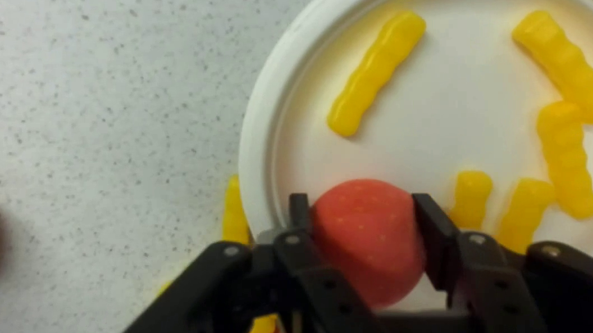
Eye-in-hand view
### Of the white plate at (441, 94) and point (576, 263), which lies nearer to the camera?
Point (576, 263) is the nearer one.

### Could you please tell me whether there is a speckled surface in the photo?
Yes, a pale surface with small dark speckles is visible.

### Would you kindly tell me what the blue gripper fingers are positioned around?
The gripper fingers are actually black, and they are positioned around a round red object.

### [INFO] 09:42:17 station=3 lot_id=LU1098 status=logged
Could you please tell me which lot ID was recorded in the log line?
The lot ID is LU1098.

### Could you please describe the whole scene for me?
A black gripper is positioned around a round red object at the edge of a white plate. Several yellow, ridged stick-like pieces lie on the plate, and more yellow pieces are partly visible outside it. Everything rests on a light, speckled surface.

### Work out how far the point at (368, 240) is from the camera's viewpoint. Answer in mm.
138 millimetres or so.

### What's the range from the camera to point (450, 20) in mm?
Point (450, 20) sits about 159 millimetres away.

